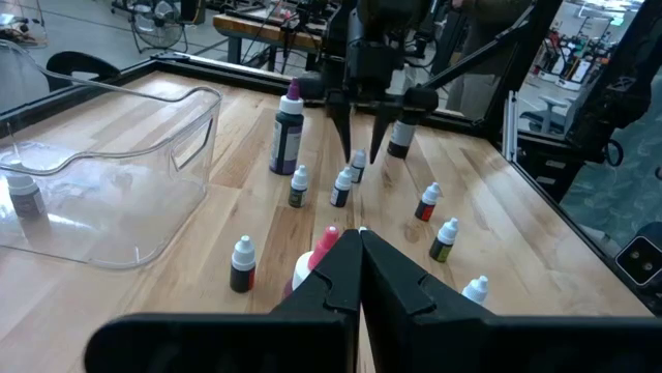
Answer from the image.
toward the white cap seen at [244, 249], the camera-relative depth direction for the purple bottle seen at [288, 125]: closer
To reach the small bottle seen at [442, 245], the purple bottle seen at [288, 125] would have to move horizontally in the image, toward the right.
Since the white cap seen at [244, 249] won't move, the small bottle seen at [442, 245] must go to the left in the image to meet it.
